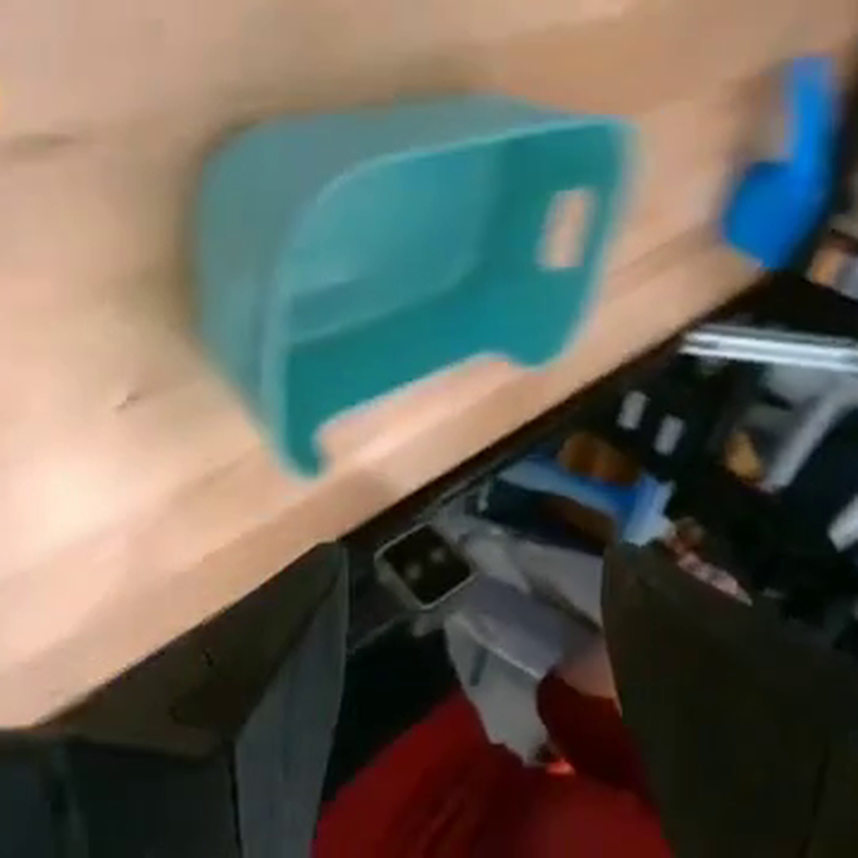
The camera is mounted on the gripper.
Tell me which way, left or right, the TCP should go for the light blue cup.
(a) left (b) right

(a) left

How much more must the gripper move forward for its fingers to be level with the light blue cup?
(a) 41 inches (b) 9 inches (c) 19 inches

(b) 9 inches

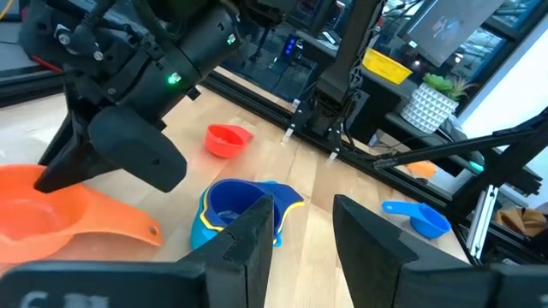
Tell me which way, left or right, the TCP should go for the orange cup at pixel (43, 217).
(a) left (b) right

(a) left

How much more must the gripper move forward for its fingers to be level with the orange cup at pixel (43, 217)?
(a) 6 inches (b) 4 inches (c) 2 inches (d) 11 inches

(b) 4 inches

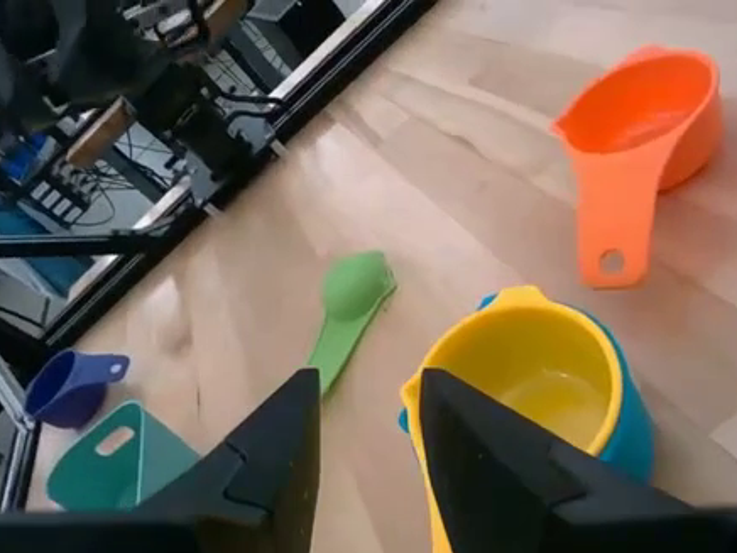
Tell me which way, left or right, the TCP should go for the light blue cup at pixel (627, 450).
(a) right (b) left

(a) right

How much more must the gripper move forward for its fingers to be level with the light blue cup at pixel (627, 450) (inches)? A rough figure will do.

2 inches.

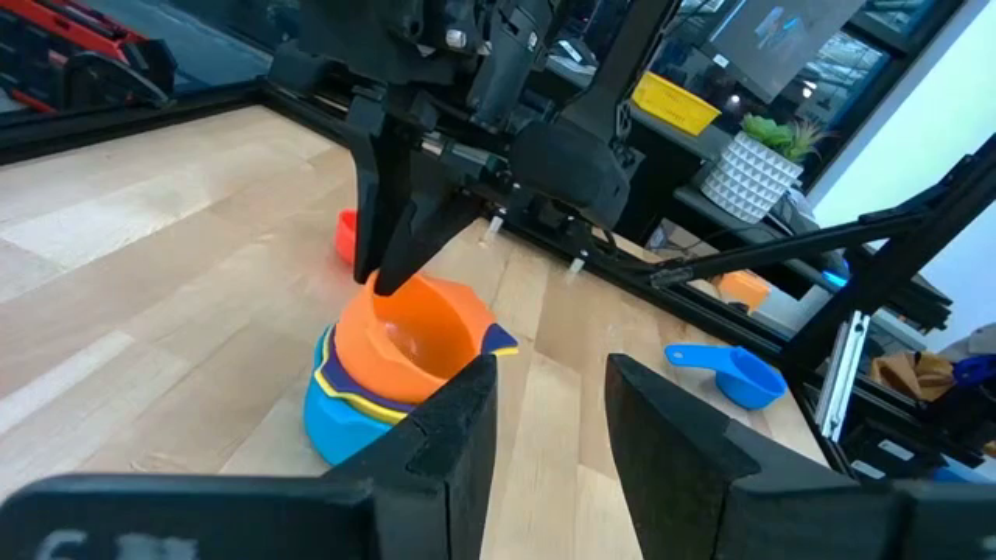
Tell me which way, left or right, the TCP should go for the orange cup at pixel (410, 333).
(a) right (b) left

(b) left

How much more must the gripper move forward for its fingers to be level with the orange cup at pixel (410, 333)?
(a) 6 inches (b) 9 inches

(a) 6 inches

